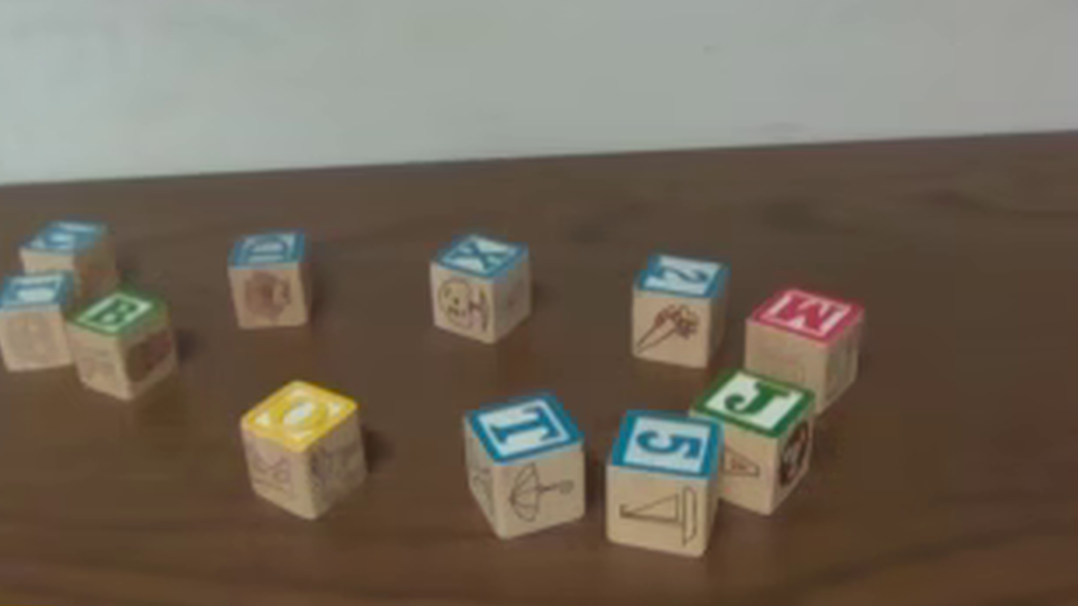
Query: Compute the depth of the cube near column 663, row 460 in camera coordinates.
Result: Looks like 337 mm.
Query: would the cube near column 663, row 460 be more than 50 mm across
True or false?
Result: False
